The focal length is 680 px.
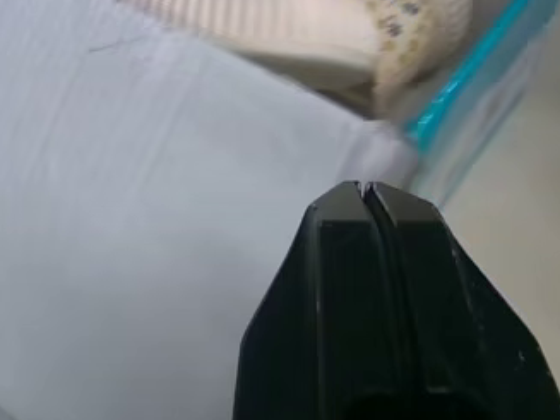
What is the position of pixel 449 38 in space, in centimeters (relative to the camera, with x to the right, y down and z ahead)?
(6.0, -6.1, 23.3)

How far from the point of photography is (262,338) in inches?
2.67

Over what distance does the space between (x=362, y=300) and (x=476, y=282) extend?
1.5 centimetres

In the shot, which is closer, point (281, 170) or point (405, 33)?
point (281, 170)

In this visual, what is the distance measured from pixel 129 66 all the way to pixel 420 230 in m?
0.104

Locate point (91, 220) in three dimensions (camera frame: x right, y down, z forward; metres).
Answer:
(-0.047, 0.002, 0.171)

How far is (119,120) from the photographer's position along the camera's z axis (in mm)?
162

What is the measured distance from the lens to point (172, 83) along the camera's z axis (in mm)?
153

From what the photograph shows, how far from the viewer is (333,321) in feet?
0.206

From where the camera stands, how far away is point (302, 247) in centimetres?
7.5

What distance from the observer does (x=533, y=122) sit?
27.6 cm

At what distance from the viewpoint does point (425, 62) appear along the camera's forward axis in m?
0.228

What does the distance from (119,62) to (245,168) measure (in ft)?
0.142

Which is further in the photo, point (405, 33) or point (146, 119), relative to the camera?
point (405, 33)

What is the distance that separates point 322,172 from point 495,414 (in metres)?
0.085

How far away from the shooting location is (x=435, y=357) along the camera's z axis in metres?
0.061

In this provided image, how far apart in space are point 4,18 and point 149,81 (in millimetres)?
51

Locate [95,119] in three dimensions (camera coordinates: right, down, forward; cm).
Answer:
(-4.5, -2.2, 16.5)

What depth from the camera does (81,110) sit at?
16.7 cm
